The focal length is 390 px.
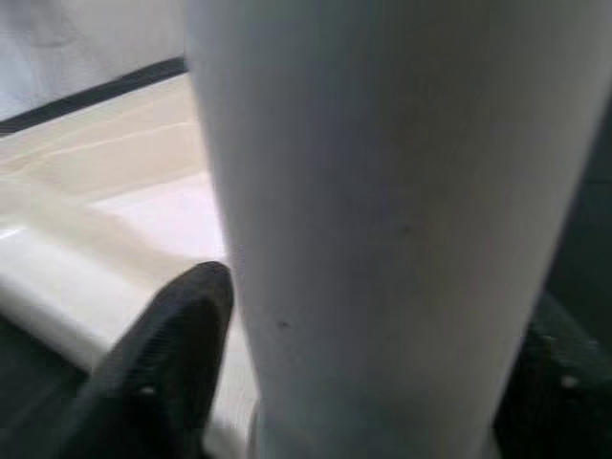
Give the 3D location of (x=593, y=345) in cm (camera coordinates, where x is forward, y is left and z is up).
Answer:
(6.1, -4.5, -1.9)

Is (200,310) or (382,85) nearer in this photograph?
(382,85)

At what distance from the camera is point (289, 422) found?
2.74 inches

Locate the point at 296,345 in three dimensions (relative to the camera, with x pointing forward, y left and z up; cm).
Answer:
(6.1, 0.2, -1.9)

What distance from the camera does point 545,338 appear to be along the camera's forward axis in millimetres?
62

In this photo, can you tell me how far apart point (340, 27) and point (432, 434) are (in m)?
0.06

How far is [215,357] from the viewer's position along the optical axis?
0.261 ft

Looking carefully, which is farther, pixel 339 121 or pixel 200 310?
pixel 200 310

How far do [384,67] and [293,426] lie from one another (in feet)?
0.20

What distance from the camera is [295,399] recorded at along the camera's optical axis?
0.07 metres

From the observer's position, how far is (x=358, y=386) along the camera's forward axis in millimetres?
58

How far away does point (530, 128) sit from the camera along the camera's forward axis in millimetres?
61

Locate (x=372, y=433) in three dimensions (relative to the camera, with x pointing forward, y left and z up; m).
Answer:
(0.061, -0.010, -0.033)

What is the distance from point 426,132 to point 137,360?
5.5 centimetres

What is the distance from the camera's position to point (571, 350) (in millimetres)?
60

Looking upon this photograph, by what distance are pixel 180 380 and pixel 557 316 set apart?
65mm

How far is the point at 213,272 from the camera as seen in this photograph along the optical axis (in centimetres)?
8.6

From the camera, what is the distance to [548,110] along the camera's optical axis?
0.06m

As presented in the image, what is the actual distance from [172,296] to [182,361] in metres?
0.01

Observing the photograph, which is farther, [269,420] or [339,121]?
[269,420]

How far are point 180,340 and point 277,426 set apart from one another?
1.00 inches
